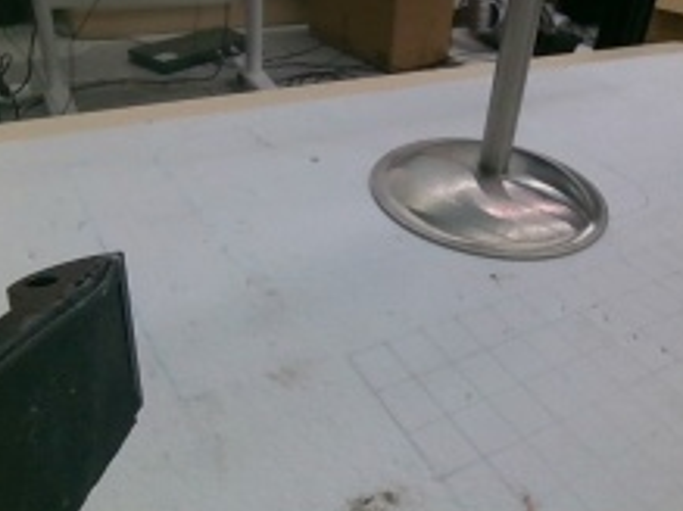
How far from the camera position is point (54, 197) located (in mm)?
393

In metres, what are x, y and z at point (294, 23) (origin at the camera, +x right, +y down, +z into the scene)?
(-0.183, -0.938, 2.740)

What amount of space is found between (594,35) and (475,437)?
8.963 ft

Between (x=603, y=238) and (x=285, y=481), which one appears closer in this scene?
(x=285, y=481)

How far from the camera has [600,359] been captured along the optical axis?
11.99 inches

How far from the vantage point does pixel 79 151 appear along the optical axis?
441 mm

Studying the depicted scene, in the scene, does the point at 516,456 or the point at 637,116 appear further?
the point at 637,116

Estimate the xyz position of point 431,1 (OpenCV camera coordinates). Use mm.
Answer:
(320, -891, 2343)

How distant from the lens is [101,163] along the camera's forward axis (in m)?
0.430

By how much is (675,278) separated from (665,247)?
0.032m

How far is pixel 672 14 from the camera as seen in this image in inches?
96.18

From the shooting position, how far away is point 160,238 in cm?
36.6

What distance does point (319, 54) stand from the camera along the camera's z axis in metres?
2.532

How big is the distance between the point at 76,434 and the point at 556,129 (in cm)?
50.2

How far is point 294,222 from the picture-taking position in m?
0.385

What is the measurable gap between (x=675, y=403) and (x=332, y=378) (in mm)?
149

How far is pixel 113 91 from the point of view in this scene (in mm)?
2122

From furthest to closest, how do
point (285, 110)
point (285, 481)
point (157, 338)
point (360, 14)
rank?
point (360, 14) > point (285, 110) > point (157, 338) > point (285, 481)

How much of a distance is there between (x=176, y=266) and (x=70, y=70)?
212.7cm

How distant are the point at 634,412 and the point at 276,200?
0.229 metres

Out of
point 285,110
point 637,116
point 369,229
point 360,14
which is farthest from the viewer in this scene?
point 360,14

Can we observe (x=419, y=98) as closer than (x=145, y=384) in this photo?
No

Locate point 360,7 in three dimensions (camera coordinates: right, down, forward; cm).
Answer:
(7.1, -88.9, 241.4)
